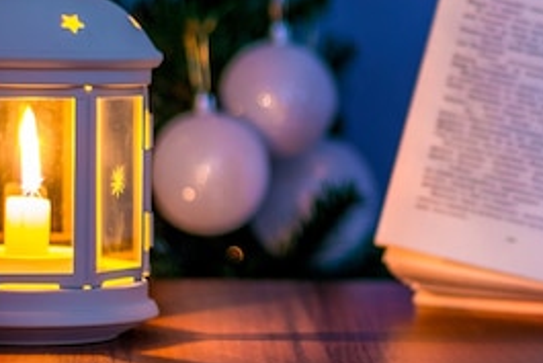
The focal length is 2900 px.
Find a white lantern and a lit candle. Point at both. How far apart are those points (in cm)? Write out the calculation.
White lantern: pixel (29, 138), depth ≈ 119.8 cm
Lit candle: pixel (29, 202), depth ≈ 119.7 cm
Offset across the image ≈ 2.6 cm
Depth offset = 119.8 − 119.7 = 0.1 cm
Total distance = √(offset across the image² + depth offset²) = √(2.6² + 0.1²) = 2.6 cm
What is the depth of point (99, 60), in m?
1.180
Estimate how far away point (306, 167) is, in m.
2.097
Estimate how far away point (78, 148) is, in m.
1.184
